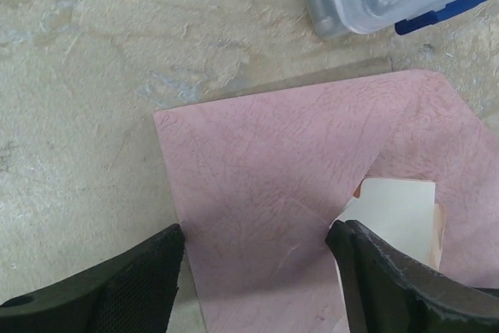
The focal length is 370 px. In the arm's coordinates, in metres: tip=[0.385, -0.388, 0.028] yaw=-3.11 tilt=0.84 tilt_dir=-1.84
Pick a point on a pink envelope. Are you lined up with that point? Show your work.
Pink envelope: pixel (276, 163)
Spot straight below the gripper: (257, 221)
Error right in the image ≈ 0.008 m
Error up in the image ≈ 0.025 m
Image right, in the arm's axes = (cos(yaw), sin(yaw)) = (cos(-3.11), sin(-3.11)) = (-1.000, -0.032)
Image up, in the arm's axes = (-sin(yaw), cos(yaw)) = (0.032, -1.000)
Move = error right × image right + error up × image up = 0.008 × (-1.000, -0.032) + 0.025 × (0.032, -1.000) = (-0.007, -0.025) m
Goal = tip + move = (0.385, -0.388) + (-0.007, -0.025) = (0.378, -0.413) m
Length of the move = √((-0.007)² + (-0.025)²) = 0.026 m
Lined up (within 0.02 m)? 0.026 ≥ 0.02, so no
